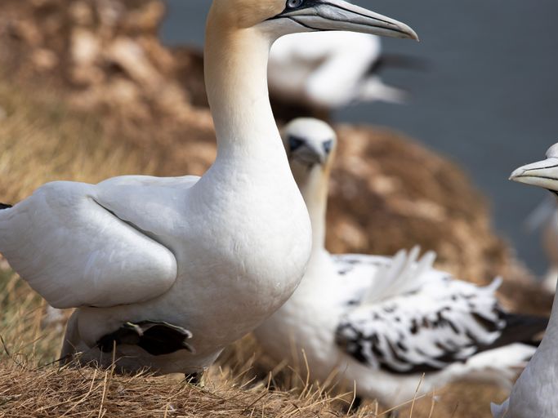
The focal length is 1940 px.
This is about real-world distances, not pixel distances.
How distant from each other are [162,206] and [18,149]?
6.36 m

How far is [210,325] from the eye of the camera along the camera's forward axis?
6.52m

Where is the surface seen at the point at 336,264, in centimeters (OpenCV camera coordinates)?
(34, 33, 1150)

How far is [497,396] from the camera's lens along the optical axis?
1369 cm

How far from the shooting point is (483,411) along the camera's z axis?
42.9ft

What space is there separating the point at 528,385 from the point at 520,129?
3272 centimetres

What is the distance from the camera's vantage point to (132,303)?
6.64m

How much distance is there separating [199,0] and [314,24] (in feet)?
113

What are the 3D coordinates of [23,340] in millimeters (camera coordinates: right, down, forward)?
(-1109, 572, 8387)

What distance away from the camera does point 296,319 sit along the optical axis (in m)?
10.3

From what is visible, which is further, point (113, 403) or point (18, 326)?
point (18, 326)

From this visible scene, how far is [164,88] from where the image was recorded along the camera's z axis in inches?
836

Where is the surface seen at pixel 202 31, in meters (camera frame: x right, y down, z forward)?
(-1.56, -3.61, 39.45)

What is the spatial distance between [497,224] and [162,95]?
1611cm

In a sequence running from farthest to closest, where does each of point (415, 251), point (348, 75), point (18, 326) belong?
point (348, 75) > point (415, 251) > point (18, 326)

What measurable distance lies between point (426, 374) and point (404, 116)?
28541 mm

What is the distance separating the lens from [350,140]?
70.7 ft

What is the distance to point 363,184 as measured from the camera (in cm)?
1986

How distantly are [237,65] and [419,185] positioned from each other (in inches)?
576

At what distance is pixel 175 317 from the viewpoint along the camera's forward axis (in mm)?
6527

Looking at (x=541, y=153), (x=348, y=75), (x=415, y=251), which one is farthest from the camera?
(x=541, y=153)

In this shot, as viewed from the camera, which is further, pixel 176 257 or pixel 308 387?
pixel 308 387

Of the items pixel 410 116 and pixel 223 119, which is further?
pixel 410 116
